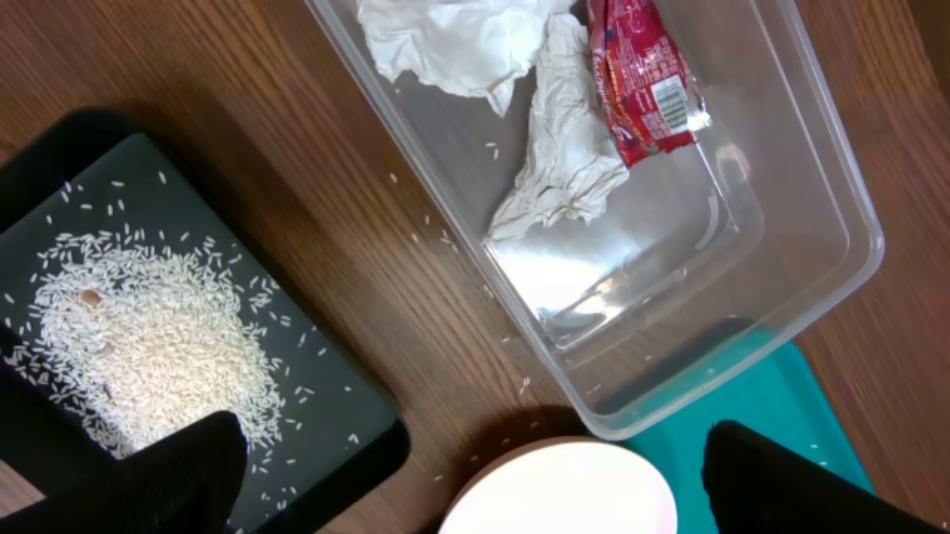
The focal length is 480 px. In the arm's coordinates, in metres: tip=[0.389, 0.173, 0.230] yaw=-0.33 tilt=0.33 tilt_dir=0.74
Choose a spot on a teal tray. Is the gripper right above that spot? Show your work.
Teal tray: pixel (787, 401)
Where the gripper would land: (419, 259)
Offset right in the picture ≈ 0.291 m
Offset up in the picture ≈ -0.117 m
Picture right, in the arm's axes = (cos(yaw), sin(yaw)) = (cos(-0.33), sin(-0.33)) = (0.946, -0.324)
Picture up, in the arm's axes = (-sin(yaw), cos(yaw)) = (0.324, 0.946)
Move = offset right * picture right + offset up * picture up = 0.291 * (0.946, -0.324) + (-0.117) * (0.324, 0.946) = (0.237, -0.205) m
Goal = tip + move = (0.389, 0.173) + (0.237, -0.205) = (0.626, -0.032) m
Length of the move = sqrt(0.237^2 + (-0.205)^2) = 0.313 m
Lined up (within 0.02 m)? 0.313 >= 0.02, so no
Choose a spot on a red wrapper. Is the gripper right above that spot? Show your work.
Red wrapper: pixel (639, 80)
Where the gripper would land: (419, 259)
Offset right in the picture ≈ 0.126 m
Offset up in the picture ≈ 0.111 m
Picture right, in the arm's axes = (cos(yaw), sin(yaw)) = (cos(-0.33), sin(-0.33)) = (0.946, -0.324)
Picture up, in the arm's axes = (-sin(yaw), cos(yaw)) = (0.324, 0.946)
Move = offset right * picture right + offset up * picture up = 0.126 * (0.946, -0.324) + 0.111 * (0.324, 0.946) = (0.155, 0.064) m
Goal = tip + move = (0.389, 0.173) + (0.155, 0.064) = (0.544, 0.237) m
Length of the move = sqrt(0.155^2 + 0.064^2) = 0.168 m
Lined up (within 0.02 m)? 0.168 >= 0.02, so no
